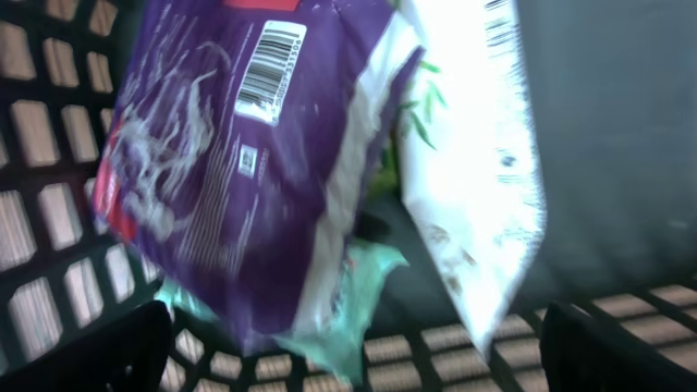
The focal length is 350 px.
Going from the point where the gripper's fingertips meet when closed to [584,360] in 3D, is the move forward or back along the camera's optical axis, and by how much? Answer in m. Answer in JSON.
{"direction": "back", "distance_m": 0.025}

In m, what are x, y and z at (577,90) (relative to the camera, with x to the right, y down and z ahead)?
(0.144, -0.067, 0.223)

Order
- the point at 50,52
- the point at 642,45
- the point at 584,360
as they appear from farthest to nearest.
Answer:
the point at 642,45 > the point at 50,52 > the point at 584,360

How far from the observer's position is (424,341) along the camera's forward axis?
0.217m

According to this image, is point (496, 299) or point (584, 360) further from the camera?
point (496, 299)

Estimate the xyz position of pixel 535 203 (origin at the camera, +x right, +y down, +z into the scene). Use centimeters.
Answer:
(9.2, 0.3, 17.6)

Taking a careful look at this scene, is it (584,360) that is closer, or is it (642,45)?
(584,360)

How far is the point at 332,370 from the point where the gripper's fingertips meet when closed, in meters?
0.117

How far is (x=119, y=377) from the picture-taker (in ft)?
0.258

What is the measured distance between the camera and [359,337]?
0.204 meters

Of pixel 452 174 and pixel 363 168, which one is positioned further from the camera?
pixel 452 174

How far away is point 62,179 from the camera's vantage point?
0.153 m

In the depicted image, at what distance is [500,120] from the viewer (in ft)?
0.519

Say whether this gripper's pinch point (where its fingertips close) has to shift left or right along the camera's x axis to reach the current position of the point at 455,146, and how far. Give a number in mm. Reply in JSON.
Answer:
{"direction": "right", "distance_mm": 51}

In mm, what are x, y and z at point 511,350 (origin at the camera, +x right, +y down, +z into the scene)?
(91, 86, 198)

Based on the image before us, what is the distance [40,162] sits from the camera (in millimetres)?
144

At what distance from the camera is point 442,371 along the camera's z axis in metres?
0.191

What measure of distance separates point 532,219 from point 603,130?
0.103 m

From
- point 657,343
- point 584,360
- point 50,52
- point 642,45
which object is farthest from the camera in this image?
point 642,45

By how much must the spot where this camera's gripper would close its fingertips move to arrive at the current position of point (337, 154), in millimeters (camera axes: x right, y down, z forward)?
(-4, -50, 40)

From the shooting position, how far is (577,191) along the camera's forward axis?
23.1 cm

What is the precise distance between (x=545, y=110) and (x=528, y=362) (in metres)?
0.151

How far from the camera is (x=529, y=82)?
22.1 cm

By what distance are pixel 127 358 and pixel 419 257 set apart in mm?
182

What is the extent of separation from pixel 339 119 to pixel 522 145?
9.0 centimetres

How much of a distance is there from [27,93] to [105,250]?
7.5cm

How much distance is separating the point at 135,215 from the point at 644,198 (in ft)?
0.979
